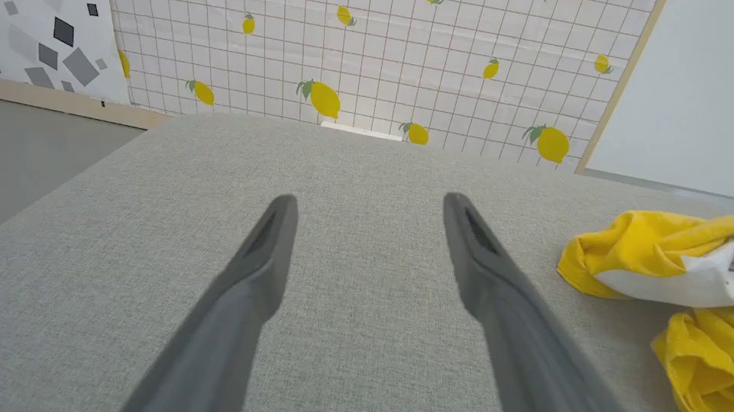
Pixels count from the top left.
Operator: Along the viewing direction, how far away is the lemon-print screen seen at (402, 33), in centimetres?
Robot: 82.7 centimetres
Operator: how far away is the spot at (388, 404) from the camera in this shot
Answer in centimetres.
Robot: 20.1 centimetres
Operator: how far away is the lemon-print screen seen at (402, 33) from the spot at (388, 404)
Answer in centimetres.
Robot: 80.4 centimetres
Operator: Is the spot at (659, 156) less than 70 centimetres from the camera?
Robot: no
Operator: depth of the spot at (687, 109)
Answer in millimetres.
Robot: 1001 millimetres
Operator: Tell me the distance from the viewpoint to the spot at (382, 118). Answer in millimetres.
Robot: 953 millimetres
